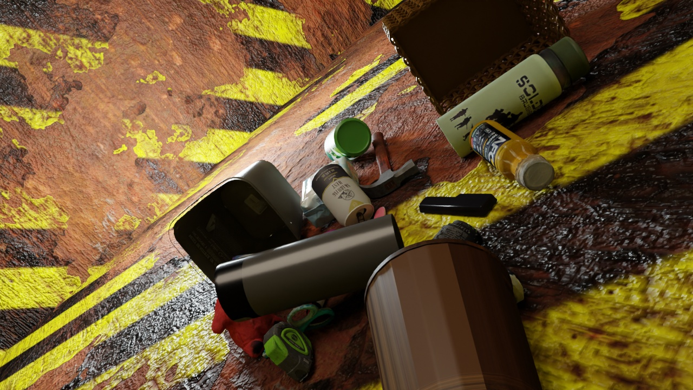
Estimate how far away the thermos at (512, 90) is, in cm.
77.2
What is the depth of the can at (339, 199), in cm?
84.4
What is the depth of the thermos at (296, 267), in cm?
64.5
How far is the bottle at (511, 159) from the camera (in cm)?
66.0
